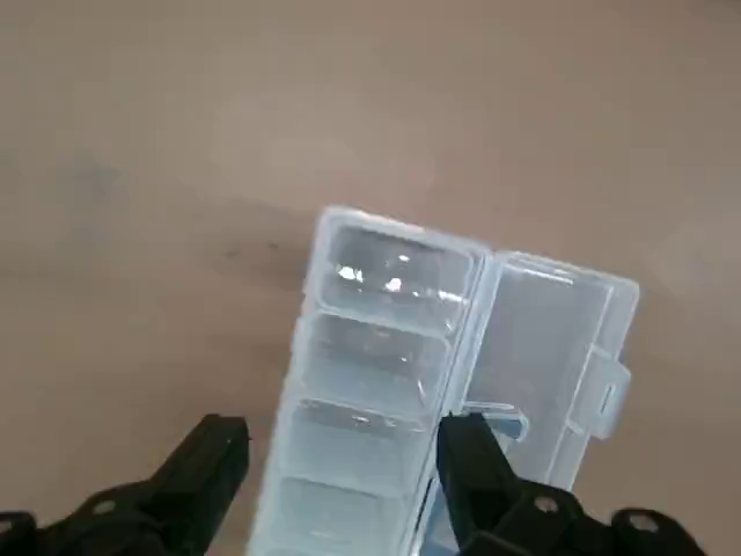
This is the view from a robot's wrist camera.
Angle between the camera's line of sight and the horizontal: 81 deg
